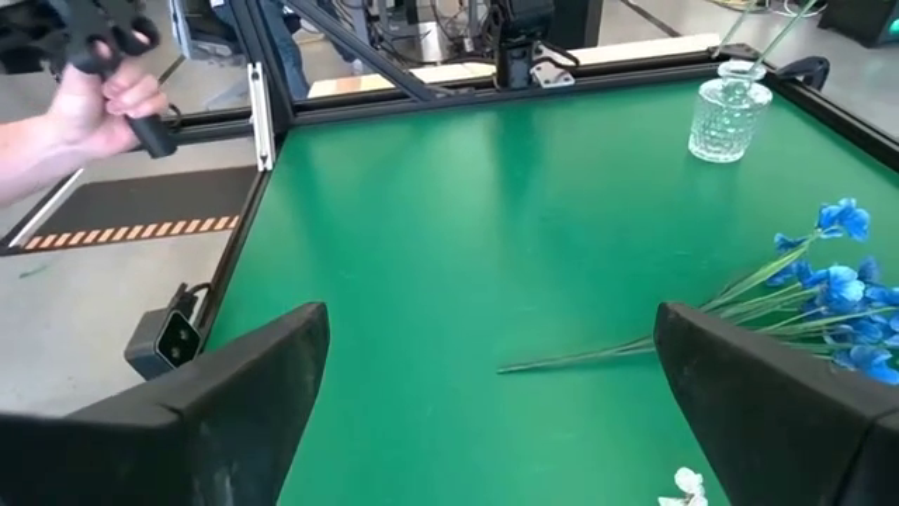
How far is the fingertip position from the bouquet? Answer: 354 millimeters, roughly.
